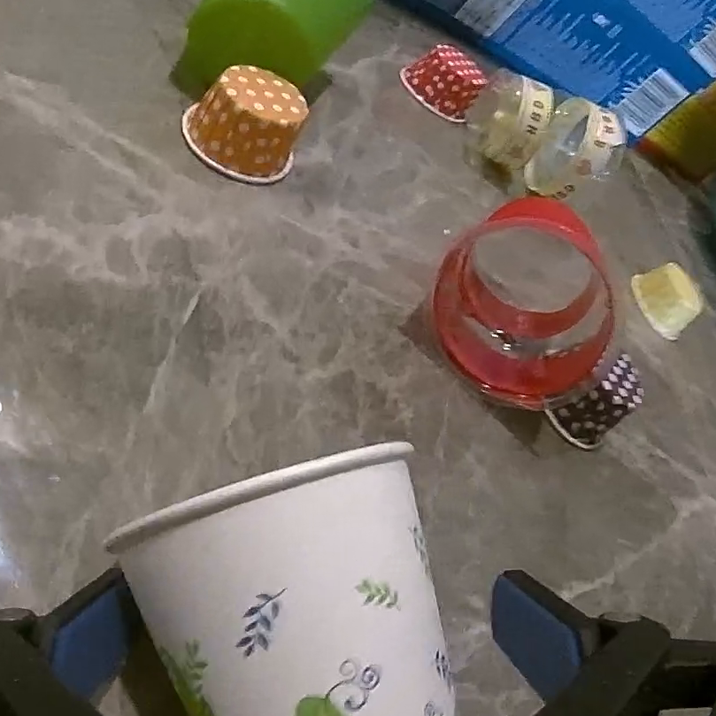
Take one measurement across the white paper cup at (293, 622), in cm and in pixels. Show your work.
Actual size ~ 5.6 cm
Edge pixels: (157, 647), (434, 597)
Size in the image = sqrt((434 - 157)**2 + (647 - 597)**2) = 281 px
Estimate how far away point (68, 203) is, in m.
0.199
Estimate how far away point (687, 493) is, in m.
0.317
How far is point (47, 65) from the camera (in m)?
0.221
